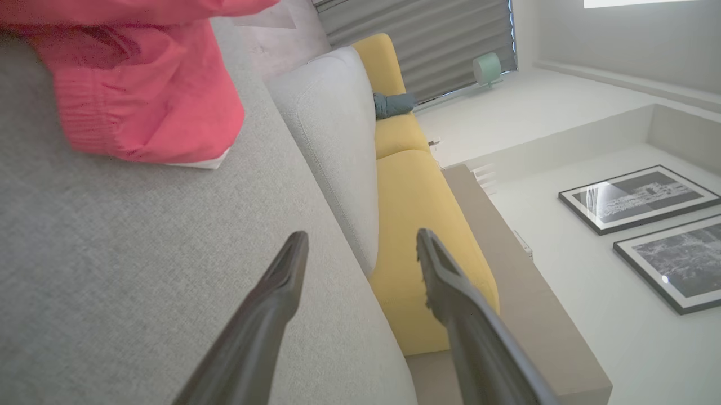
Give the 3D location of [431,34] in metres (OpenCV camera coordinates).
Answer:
(0.838, -2.144, 3.191)

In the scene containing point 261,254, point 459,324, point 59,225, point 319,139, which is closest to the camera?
point 459,324

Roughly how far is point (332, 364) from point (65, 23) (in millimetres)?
336

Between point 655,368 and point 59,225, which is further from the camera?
point 655,368

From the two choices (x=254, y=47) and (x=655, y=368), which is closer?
(x=655, y=368)

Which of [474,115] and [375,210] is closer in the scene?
[375,210]

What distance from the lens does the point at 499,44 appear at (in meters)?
3.237

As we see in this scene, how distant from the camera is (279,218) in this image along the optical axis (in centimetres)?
28.7

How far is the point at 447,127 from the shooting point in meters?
2.617

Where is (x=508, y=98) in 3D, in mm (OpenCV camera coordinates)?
(1467, -1163, 2683)

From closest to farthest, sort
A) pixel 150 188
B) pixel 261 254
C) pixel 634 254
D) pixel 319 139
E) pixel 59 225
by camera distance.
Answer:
pixel 59 225 < pixel 150 188 < pixel 261 254 < pixel 319 139 < pixel 634 254

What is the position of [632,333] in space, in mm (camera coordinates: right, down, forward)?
(1050, 458, 1009)

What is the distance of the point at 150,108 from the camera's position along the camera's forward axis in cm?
14.8

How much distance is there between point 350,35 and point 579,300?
134.15 inches

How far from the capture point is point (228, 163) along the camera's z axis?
23.6 cm

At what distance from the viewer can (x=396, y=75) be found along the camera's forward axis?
2.622 metres

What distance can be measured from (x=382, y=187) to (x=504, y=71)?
3130 millimetres

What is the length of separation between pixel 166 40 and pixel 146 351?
6.28 inches

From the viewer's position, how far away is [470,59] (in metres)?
3.338

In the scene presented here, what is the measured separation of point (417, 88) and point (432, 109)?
520mm

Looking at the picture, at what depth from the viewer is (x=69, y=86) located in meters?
0.106

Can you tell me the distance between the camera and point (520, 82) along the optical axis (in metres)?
2.942

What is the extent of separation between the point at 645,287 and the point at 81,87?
1717 millimetres
